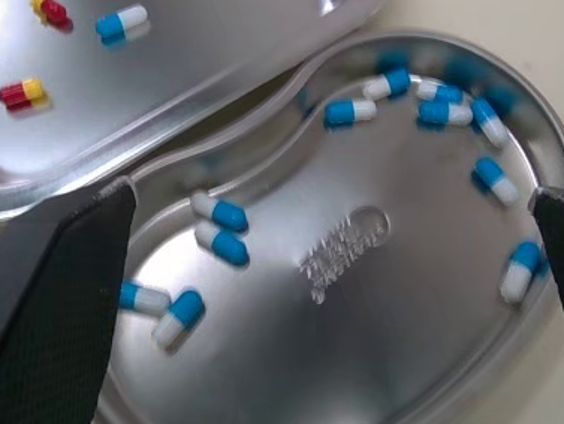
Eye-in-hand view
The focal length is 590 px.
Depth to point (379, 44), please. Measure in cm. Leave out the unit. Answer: 22.0
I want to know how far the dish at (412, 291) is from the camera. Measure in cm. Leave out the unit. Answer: 19.9
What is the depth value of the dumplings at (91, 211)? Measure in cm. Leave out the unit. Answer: not found
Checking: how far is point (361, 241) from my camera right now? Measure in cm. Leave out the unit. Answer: 20.8
